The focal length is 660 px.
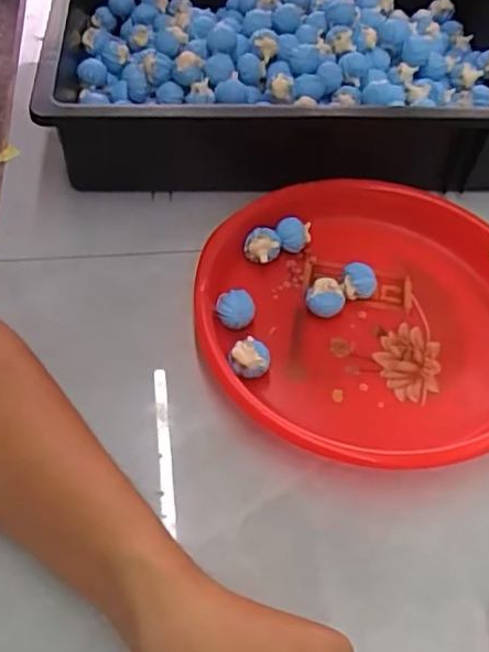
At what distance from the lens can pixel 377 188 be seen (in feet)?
1.787

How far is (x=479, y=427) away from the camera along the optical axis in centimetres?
41.9

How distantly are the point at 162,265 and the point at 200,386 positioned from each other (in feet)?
0.374

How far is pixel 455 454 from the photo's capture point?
39.8cm

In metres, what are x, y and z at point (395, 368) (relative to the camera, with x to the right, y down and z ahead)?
(0.107, 0.030, 0.471)

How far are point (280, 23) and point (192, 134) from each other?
0.171 meters

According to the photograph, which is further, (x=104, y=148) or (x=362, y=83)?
(x=362, y=83)

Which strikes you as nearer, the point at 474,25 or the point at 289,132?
the point at 289,132

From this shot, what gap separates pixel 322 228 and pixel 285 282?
0.071m

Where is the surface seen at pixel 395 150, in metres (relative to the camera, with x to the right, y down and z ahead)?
(0.122, -0.142, 0.532)

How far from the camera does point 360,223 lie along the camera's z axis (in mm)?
553

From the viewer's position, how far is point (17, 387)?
1.190 feet

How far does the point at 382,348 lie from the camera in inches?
18.95

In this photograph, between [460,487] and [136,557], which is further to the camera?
[460,487]

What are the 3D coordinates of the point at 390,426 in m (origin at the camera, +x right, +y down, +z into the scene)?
(0.093, 0.064, 0.429)

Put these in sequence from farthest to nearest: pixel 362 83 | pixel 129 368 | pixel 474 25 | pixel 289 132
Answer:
pixel 474 25 > pixel 362 83 > pixel 289 132 > pixel 129 368

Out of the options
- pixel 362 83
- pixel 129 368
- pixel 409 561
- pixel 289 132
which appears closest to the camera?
pixel 409 561

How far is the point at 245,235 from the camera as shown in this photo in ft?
1.680

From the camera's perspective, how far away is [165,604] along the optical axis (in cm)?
29.9

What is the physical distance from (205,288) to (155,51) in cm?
26.0

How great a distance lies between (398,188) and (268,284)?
0.139 meters

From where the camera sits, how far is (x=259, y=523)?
0.403 m

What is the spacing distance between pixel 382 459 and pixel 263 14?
0.419 m
